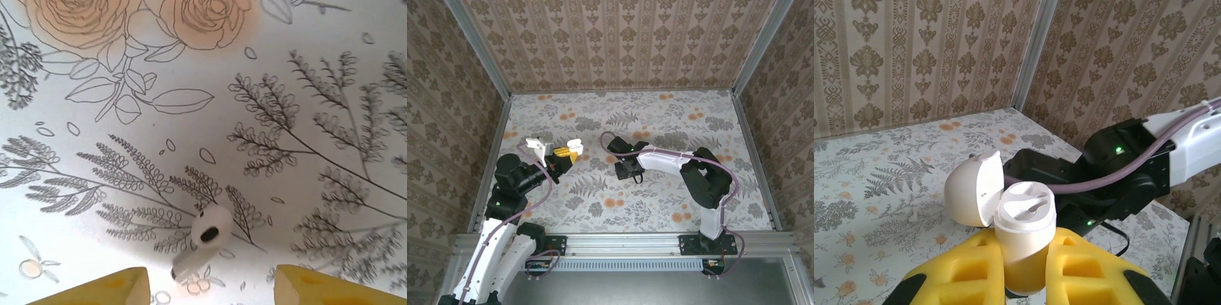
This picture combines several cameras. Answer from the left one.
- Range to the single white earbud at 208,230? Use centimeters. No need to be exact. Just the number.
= 11
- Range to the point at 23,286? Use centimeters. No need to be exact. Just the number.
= 12
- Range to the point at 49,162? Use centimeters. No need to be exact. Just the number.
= 11
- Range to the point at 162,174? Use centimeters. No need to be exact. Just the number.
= 11
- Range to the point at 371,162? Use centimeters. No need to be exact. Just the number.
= 10
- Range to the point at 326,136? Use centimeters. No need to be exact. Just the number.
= 10
